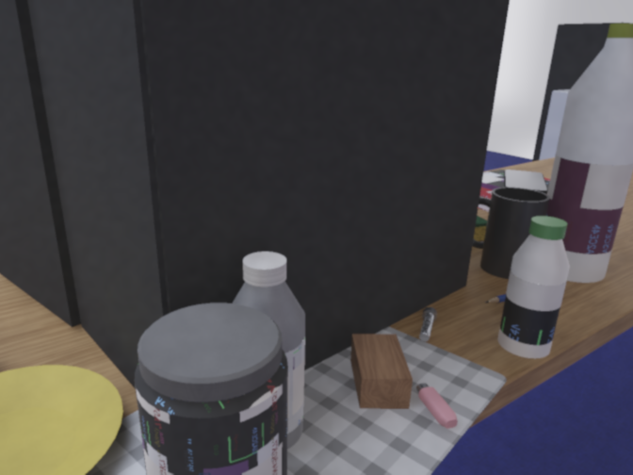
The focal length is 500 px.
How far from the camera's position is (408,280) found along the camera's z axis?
1.782 ft

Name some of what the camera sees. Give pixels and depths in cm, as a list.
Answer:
- bottle [599,152]: 60.5 cm
- mug [508,226]: 64.3 cm
- jar [213,393]: 24.3 cm
- phone [525,180]: 98.6 cm

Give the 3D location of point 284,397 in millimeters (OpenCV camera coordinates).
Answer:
(-18, 90, 281)

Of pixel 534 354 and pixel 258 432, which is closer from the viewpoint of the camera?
pixel 258 432

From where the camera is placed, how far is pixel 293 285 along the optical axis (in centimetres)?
42.0

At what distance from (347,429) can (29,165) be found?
15.09 inches

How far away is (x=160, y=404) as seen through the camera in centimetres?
24.9

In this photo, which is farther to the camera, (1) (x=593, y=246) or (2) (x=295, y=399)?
(1) (x=593, y=246)

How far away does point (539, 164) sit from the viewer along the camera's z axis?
4.336ft

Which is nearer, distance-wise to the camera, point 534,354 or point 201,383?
point 201,383

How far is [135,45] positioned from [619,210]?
602 millimetres

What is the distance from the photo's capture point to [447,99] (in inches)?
19.58

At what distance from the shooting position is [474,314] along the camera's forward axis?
0.575 m

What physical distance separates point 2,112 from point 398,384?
17.96 inches

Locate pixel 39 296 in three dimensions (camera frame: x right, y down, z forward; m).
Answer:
(-0.316, 0.067, 0.552)

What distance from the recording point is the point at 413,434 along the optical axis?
0.394m

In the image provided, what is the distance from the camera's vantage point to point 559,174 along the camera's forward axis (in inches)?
25.48

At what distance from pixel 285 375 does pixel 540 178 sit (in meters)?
0.879
